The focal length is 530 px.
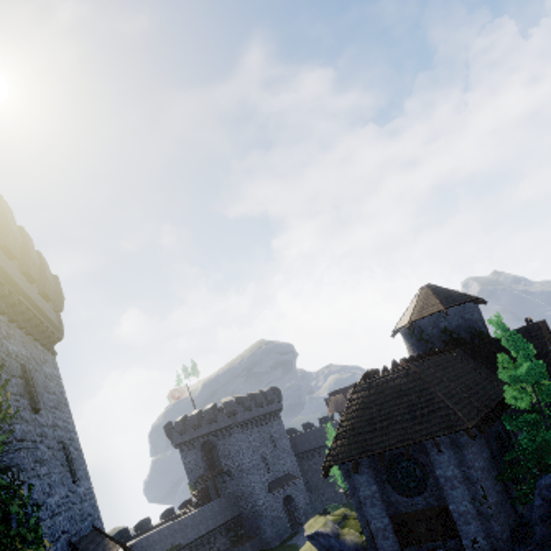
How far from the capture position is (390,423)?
22682 millimetres

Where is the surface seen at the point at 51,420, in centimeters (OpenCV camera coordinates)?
(-810, 537, 1862)

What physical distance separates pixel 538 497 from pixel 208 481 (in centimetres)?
4497

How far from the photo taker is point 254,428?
203 feet

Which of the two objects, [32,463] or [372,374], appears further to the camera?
[372,374]

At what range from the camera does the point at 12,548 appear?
12.7m

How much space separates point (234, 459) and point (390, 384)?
1592 inches

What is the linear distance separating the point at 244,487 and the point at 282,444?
27.9 ft

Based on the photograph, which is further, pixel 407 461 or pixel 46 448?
pixel 407 461

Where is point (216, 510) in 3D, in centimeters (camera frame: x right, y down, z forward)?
(-653, 2634, 5540)

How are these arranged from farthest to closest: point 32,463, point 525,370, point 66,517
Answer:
point 525,370
point 66,517
point 32,463

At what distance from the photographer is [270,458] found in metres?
62.0

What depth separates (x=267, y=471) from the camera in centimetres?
6032

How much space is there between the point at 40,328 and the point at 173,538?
37.0 metres

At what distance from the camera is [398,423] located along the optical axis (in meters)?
22.4

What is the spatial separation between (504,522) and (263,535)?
41010 mm

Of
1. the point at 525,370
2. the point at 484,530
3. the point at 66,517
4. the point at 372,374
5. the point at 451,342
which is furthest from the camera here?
the point at 451,342

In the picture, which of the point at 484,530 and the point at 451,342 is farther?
the point at 451,342

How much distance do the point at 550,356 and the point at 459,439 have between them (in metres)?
12.6

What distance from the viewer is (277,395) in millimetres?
67808

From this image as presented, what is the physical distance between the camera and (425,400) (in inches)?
876

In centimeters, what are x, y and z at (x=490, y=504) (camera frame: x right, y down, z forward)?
(878, 940, 2024)

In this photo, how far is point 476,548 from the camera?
65.7ft
